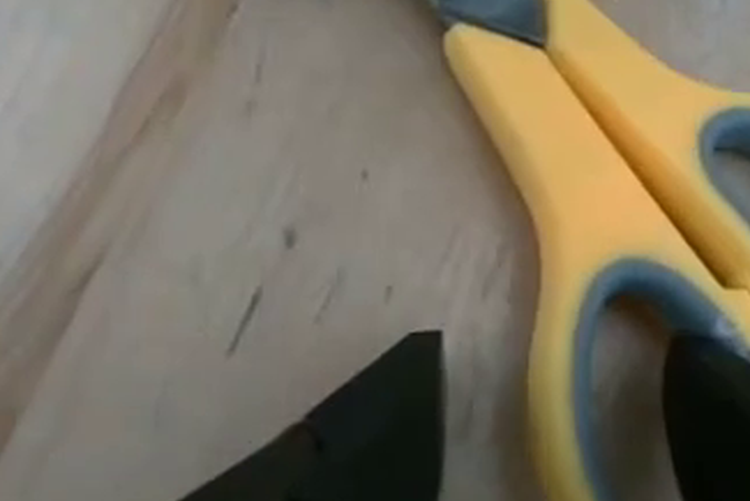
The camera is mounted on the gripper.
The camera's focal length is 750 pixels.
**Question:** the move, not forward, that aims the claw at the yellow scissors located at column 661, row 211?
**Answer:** Translate 1.5 centimeters right and 2.1 centimeters up.

